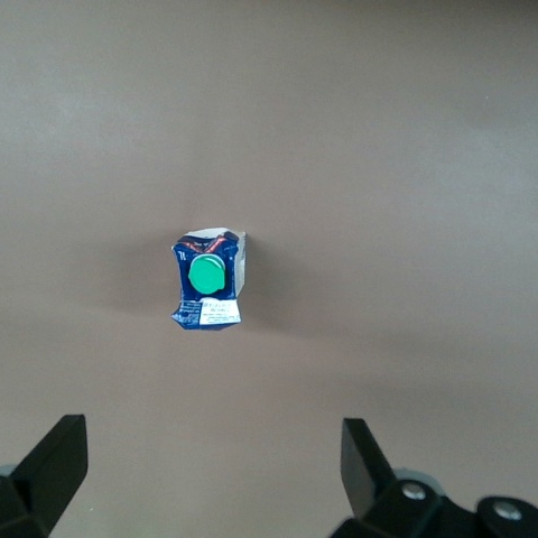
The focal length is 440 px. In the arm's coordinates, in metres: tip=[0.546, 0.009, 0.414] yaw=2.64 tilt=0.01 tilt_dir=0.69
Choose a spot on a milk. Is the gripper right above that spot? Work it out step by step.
Milk: at (210, 280)
Where the gripper would land: (233, 307)
Offset right in the image: about -0.019 m
Offset up in the image: about 0.025 m
Image right, in the arm's axes = (cos(yaw), sin(yaw)) = (cos(2.64), sin(2.64)) = (-0.877, 0.481)
Image up, in the arm's axes = (-sin(yaw), cos(yaw)) = (-0.481, -0.877)
Move = offset right * image right + offset up * image up = -0.019 * (-0.877, 0.481) + 0.025 * (-0.481, -0.877) = (0.005, -0.031) m
Goal = tip + move = (0.546, 0.009) + (0.005, -0.031) = (0.551, -0.022) m
Length of the move = sqrt(0.005^2 + (-0.031)^2) = 0.031 m
Lined up (within 0.02 m)? 0.031 >= 0.02, so no
